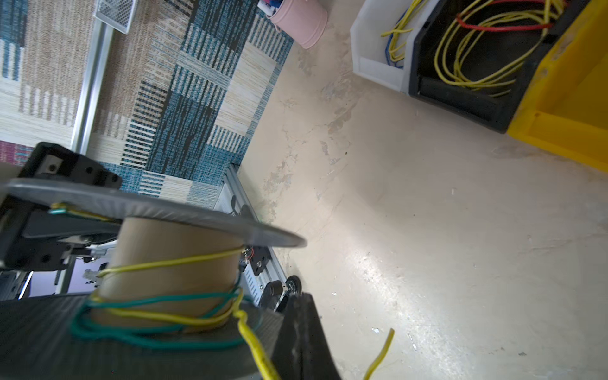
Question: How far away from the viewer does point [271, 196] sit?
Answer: Approximately 55.5 cm.

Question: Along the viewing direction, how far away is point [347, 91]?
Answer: Approximately 42.4 cm.

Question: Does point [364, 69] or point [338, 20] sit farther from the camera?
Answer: Point [338, 20].

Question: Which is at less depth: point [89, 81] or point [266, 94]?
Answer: Point [89, 81].

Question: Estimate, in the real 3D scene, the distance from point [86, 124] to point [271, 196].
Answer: Approximately 48.9 cm.

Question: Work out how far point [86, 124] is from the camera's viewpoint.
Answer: Approximately 53.2 cm.

